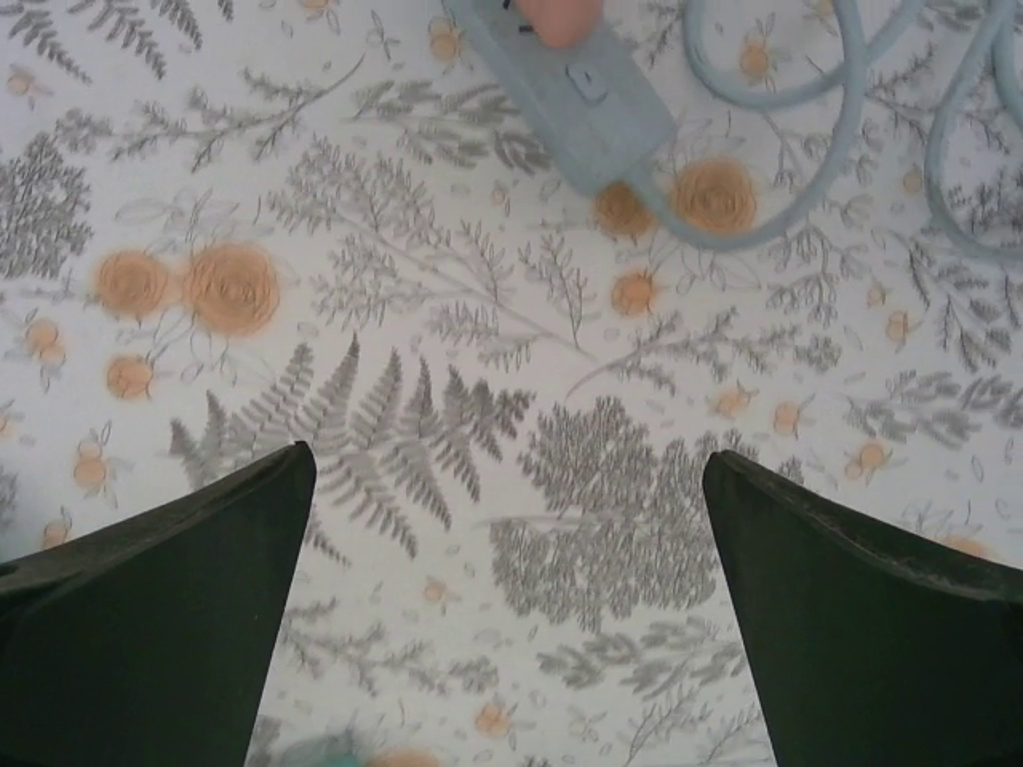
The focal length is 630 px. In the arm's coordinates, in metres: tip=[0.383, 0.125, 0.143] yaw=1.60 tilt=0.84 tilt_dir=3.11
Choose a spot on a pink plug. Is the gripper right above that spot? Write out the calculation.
Pink plug: at (563, 23)
Where the gripper would land: (491, 415)
Offset right in the picture ≈ 0.025 m
Offset up in the picture ≈ 0.153 m
Picture right, in the arm's axes = (cos(yaw), sin(yaw)) = (cos(1.60), sin(1.60)) = (-0.029, 1.000)
Picture up, in the arm's axes = (-sin(yaw), cos(yaw)) = (-1.000, -0.029)
Move = offset right · picture right + offset up · picture up = 0.025 · (-0.029, 1.000) + 0.153 · (-1.000, -0.029) = (-0.154, 0.021) m
Goal = tip + move = (0.383, 0.125) + (-0.154, 0.021) = (0.229, 0.146) m
Distance to move = √((-0.154)² + 0.021²) = 0.155 m
Lined up (within 0.02 m)? 0.155 ≥ 0.02, so no
